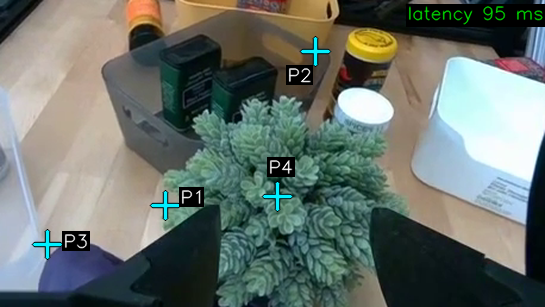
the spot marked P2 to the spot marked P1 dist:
22.5 cm
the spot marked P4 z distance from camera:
20.5 cm
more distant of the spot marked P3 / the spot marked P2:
the spot marked P2
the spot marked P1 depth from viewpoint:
34.3 cm
